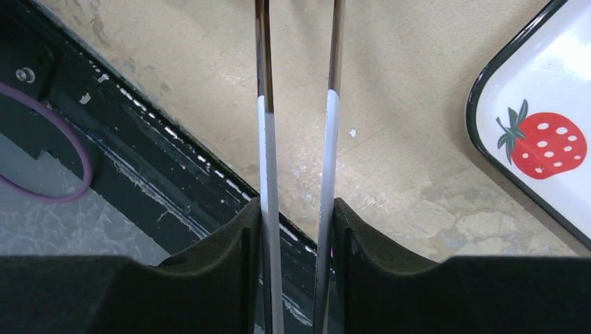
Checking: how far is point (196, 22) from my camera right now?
The camera is 0.232 metres from point (196, 22).

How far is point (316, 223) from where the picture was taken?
Roughly 0.271 metres from the viewpoint.

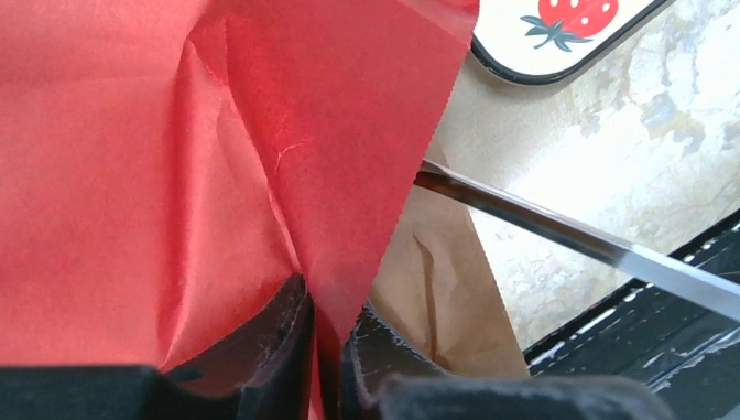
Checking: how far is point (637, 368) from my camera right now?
The camera is 0.329 metres from point (637, 368).

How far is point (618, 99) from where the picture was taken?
Roughly 0.303 metres from the viewpoint.

